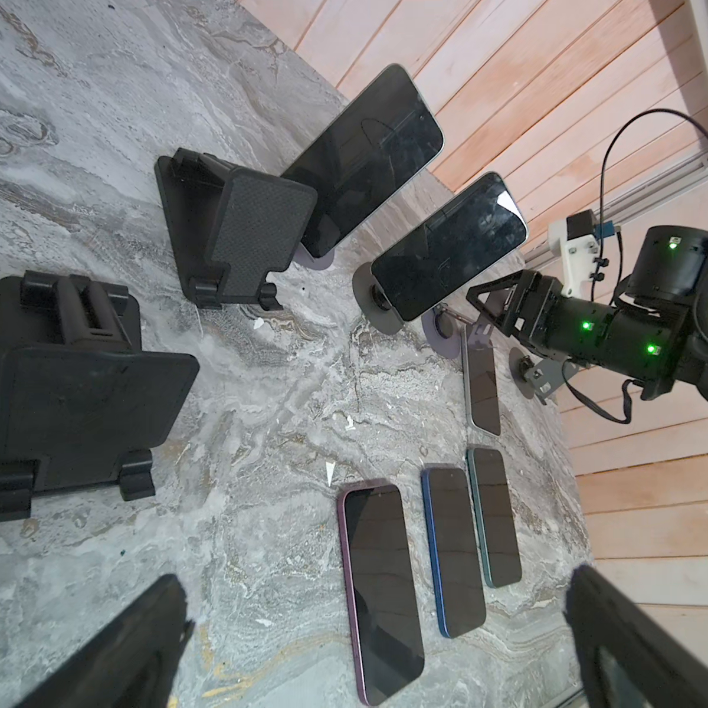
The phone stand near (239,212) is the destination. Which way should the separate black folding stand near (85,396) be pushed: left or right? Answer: Right.
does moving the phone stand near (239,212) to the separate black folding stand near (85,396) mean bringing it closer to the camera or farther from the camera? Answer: Closer.
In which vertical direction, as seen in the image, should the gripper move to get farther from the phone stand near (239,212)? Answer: Down.
